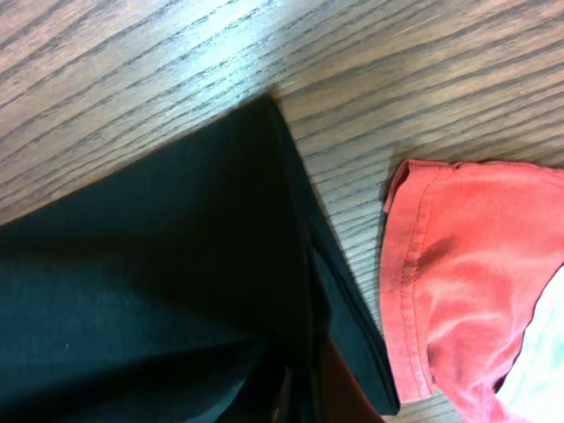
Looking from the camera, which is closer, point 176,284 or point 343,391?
point 343,391

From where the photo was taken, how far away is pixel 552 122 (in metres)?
0.159

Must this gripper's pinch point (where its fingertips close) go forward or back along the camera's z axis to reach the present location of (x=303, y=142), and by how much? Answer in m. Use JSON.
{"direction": "forward", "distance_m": 0.074}

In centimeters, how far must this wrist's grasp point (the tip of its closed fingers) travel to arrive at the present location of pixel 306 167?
9.6

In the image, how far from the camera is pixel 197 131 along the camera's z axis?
0.169 m

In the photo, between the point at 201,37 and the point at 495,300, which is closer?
the point at 201,37

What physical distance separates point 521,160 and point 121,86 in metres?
0.178

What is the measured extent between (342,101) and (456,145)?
0.055m

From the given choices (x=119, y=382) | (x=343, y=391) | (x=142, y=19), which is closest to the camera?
(x=343, y=391)

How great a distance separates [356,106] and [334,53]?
2.3 cm

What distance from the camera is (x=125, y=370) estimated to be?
0.729 feet

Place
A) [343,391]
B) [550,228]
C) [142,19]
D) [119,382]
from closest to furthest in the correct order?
[343,391]
[142,19]
[550,228]
[119,382]

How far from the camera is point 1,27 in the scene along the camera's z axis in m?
0.155

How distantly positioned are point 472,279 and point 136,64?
7.02 inches

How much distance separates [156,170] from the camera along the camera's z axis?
17.6 centimetres

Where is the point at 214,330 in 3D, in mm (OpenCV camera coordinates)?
(-36, 65, 208)

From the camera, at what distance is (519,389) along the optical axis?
20.8 centimetres

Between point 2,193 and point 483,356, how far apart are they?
0.836 feet

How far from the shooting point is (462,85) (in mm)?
154

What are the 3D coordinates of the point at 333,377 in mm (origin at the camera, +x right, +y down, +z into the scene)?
(9, 29, 66)

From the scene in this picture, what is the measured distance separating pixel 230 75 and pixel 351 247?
0.099 m

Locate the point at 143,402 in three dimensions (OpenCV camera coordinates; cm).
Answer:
(-7.9, 11.0, 22.3)

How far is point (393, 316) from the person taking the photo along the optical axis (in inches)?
7.74

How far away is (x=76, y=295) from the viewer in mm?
203

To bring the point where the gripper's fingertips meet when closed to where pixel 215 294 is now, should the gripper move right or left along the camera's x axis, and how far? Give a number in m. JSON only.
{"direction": "left", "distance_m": 0.038}

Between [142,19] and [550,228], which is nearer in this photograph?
[142,19]

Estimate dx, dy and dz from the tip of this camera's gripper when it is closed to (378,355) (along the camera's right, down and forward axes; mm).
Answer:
(51, 47, 119)
